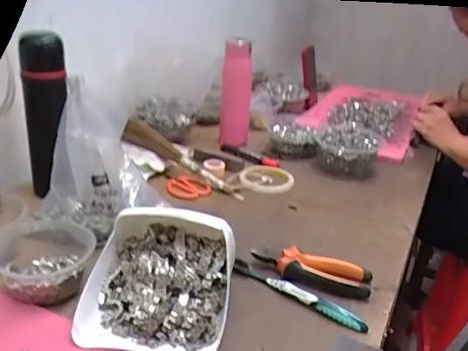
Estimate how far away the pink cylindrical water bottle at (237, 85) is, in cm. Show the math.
Edge pixels: (239, 37), (232, 145)
Real size parallel to the image plane ≈ 23.3 cm
Size in the image = √((239 - 232)² + (145 - 37)²) = 108 px
Focal length ≈ 500 px
Distance from the camera = focal length · real size / size in the image = 500 · 23.3 / 108 = 107.9 cm
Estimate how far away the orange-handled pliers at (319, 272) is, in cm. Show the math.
Edge pixels: (250, 251), (370, 287)
Real size parallel to the image plane ≈ 15.8 cm
Size in the image = √((370 - 250)² + (287 - 251)²) = 125 px
Distance from the camera = focal length · real size / size in the image = 500 · 15.8 / 125 = 63.2 cm
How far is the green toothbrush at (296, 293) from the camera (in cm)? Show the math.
Edge pixels: (234, 262), (368, 329)
Real size parallel to the image plane ≈ 17.8 cm
Size in the image = √((368 - 234)² + (329 - 262)²) = 150 px
Distance from the camera = focal length · real size / size in the image = 500 · 17.8 / 150 = 59.3 cm
